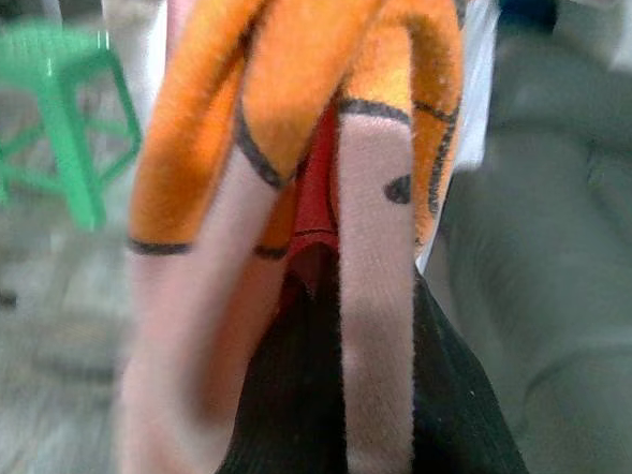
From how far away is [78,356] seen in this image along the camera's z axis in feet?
2.805

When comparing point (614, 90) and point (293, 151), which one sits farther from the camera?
point (614, 90)

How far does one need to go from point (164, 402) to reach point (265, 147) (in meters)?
0.051

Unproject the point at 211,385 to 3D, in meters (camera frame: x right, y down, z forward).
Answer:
(-0.018, 0.026, 0.075)

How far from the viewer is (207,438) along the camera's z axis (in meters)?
0.081

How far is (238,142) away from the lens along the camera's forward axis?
0.201 feet

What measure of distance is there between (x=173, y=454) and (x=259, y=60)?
0.076 m

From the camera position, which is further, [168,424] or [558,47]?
[558,47]

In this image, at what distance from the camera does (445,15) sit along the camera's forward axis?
2.47 inches

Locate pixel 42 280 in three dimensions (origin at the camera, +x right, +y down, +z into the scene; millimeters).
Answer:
(-624, 99, 977)

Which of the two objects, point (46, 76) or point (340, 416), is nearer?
point (340, 416)

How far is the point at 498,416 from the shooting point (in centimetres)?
6.2

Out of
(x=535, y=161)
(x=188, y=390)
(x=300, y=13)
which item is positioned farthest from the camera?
(x=535, y=161)

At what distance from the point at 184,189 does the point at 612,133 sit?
1021mm

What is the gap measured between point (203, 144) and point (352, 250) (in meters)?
0.027

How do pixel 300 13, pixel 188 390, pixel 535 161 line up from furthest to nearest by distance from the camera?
1. pixel 535 161
2. pixel 188 390
3. pixel 300 13

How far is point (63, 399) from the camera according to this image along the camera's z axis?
0.758 metres

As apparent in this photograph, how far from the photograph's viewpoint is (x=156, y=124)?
0.064 meters

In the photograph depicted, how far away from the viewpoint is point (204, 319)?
6.9cm

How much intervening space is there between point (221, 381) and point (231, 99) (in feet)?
0.155

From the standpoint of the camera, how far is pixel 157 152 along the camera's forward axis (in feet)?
0.211

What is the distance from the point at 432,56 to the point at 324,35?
2.0 cm

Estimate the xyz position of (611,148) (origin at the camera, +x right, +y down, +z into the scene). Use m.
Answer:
(0.598, -0.180, 0.875)
